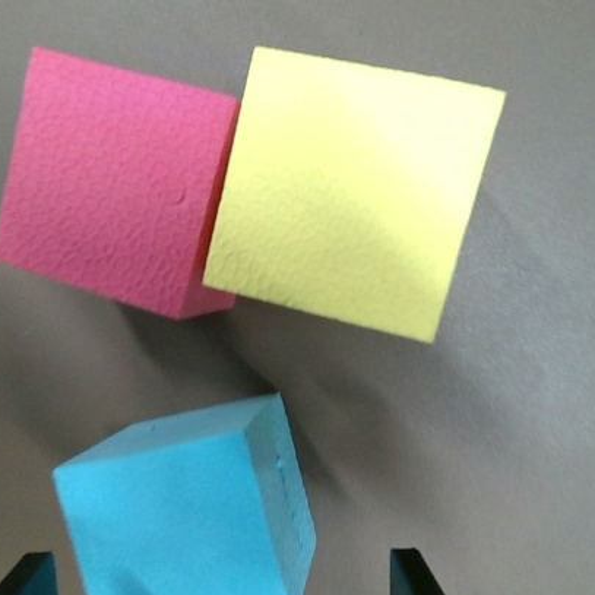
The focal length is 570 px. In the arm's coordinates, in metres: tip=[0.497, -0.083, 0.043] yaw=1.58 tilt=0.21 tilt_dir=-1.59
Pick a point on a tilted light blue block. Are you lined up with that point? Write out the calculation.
Tilted light blue block: at (187, 527)
Going straight down, the gripper lands at: (224, 559)
Error right in the image ≈ -0.007 m
Error up in the image ≈ 0.013 m
Image right, in the arm's axes = (cos(yaw), sin(yaw)) = (cos(1.58), sin(1.58)) = (-0.009, 1.000)
Image up, in the arm's axes = (-sin(yaw), cos(yaw)) = (-1.000, -0.009)
Move = error right · image right + error up · image up = -0.007 · (-0.009, 1.000) + 0.013 · (-1.000, -0.009) = (-0.013, -0.007) m
Goal = tip + move = (0.497, -0.083) + (-0.013, -0.007) = (0.484, -0.090) m
Length of the move = √((-0.013)² + (-0.007)²) = 0.015 m
Lined up (within 0.02 m)? 0.015 < 0.02, so yes
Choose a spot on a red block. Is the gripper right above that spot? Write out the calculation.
Red block: at (114, 183)
Going straight down, the gripper lands at: (224, 559)
Error right in the image ≈ -0.025 m
Error up in the image ≈ 0.106 m
Image right, in the arm's axes = (cos(yaw), sin(yaw)) = (cos(1.58), sin(1.58)) = (-0.009, 1.000)
Image up, in the arm's axes = (-sin(yaw), cos(yaw)) = (-1.000, -0.009)
Move = error right · image right + error up · image up = -0.025 · (-0.009, 1.000) + 0.106 · (-1.000, -0.009) = (-0.106, -0.026) m
Goal = tip + move = (0.497, -0.083) + (-0.106, -0.026) = (0.391, -0.109) m
Length of the move = √((-0.106)² + (-0.026)²) = 0.109 m
Lined up (within 0.02 m)? 0.109 ≥ 0.02, so no
